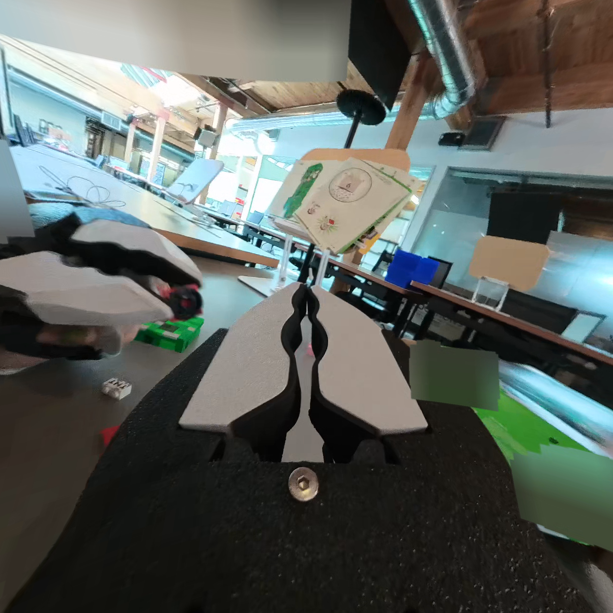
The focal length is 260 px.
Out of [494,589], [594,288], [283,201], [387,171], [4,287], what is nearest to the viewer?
[494,589]

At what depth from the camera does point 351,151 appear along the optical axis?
0.585 meters

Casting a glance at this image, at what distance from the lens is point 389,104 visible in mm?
2681

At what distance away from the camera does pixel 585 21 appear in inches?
90.69

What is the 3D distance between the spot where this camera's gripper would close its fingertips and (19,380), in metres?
0.212

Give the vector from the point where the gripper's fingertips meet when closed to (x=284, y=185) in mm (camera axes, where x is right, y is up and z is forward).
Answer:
(-60, 322, 561)

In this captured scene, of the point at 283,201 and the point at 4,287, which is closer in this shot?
the point at 4,287

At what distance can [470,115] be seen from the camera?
3.391 m

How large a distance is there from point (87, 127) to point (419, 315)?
272.86 inches

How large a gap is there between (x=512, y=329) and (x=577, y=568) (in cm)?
153.8

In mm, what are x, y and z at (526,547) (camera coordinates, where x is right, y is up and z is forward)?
(39, -42, 45)

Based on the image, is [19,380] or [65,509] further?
[19,380]

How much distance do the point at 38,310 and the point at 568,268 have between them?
13.081 feet

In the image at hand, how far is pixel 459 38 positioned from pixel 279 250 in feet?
9.565

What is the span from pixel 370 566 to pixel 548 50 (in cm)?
352.6

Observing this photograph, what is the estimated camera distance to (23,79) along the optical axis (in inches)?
165.87

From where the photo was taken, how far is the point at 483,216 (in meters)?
3.388

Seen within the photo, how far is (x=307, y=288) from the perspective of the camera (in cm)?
12.3

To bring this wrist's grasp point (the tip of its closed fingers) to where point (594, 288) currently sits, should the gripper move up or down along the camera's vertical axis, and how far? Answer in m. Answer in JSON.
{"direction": "up", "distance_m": 0.175}

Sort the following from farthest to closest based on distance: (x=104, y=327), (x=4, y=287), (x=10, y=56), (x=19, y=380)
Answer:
(x=10, y=56) → (x=19, y=380) → (x=104, y=327) → (x=4, y=287)

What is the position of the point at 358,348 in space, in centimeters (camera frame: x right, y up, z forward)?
(1.7, -1.4, 8.6)

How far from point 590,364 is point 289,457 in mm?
1601

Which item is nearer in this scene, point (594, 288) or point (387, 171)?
point (387, 171)

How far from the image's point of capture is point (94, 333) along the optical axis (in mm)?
133

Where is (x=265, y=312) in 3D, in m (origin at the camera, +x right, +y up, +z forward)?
(-0.016, -0.002, 0.103)

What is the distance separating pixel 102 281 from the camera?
0.114 m

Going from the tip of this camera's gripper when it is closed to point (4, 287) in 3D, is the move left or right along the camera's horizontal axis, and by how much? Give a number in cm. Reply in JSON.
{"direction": "left", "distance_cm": 12.9}
